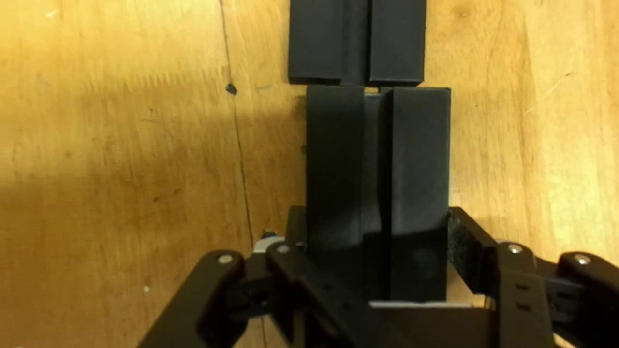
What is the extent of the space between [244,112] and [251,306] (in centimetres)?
9.8

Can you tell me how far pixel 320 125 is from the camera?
5.92 inches

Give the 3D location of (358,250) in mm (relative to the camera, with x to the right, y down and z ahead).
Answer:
(20, 32, 150)

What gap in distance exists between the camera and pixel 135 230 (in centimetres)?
17.5

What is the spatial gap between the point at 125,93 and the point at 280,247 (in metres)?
0.117

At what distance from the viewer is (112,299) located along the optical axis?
0.174 m

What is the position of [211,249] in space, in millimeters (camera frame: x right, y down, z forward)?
(-49, 37, 176)

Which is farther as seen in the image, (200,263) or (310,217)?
(310,217)

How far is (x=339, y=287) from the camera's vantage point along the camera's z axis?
0.308 feet

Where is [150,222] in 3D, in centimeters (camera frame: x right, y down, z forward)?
(-7.9, 2.3, 17.5)

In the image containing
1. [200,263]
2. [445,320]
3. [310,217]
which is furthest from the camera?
[310,217]

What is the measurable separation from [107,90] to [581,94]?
0.787 feet

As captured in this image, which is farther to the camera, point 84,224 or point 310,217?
point 84,224

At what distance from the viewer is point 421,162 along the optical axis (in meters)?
0.152

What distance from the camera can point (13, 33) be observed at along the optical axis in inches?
6.82

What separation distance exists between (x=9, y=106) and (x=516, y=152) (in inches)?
9.97

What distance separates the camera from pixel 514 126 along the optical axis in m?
0.182

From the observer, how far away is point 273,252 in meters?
0.119

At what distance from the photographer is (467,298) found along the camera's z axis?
0.181 m

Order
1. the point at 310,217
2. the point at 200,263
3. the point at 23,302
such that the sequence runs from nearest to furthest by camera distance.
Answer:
the point at 200,263 → the point at 310,217 → the point at 23,302

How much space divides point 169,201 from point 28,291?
8.0cm

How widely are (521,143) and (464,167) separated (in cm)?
3.2
